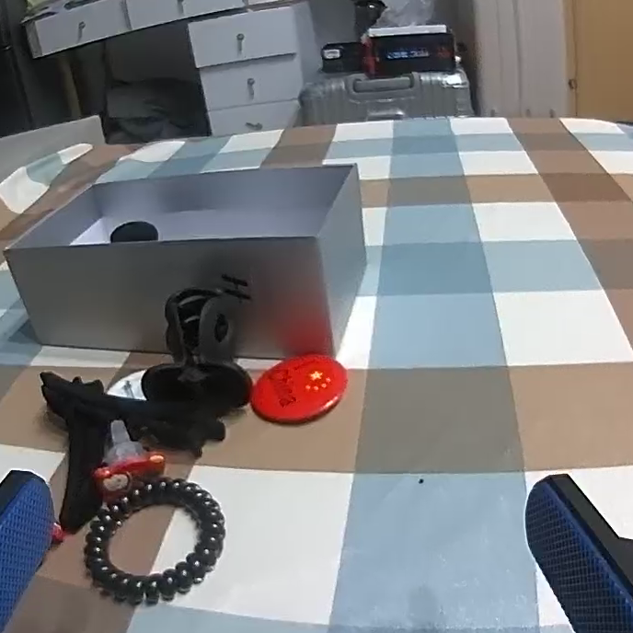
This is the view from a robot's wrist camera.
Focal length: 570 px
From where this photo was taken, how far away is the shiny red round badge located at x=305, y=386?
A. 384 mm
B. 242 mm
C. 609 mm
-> B
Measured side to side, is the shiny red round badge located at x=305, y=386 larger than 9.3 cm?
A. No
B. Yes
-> A
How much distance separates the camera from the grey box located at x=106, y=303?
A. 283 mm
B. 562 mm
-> A
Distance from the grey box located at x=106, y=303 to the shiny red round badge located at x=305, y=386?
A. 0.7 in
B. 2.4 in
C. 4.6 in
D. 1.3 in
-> C
